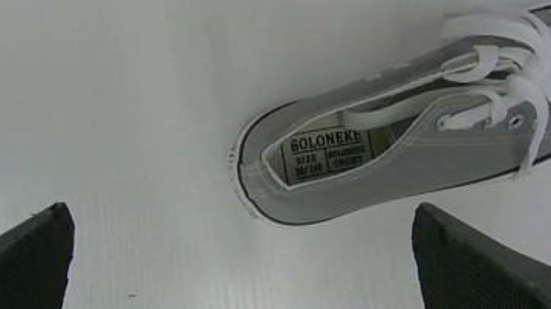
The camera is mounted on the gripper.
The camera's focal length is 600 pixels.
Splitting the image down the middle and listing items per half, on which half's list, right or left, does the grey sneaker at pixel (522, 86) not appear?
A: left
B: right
A: left
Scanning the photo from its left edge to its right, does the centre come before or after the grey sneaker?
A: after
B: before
B: before
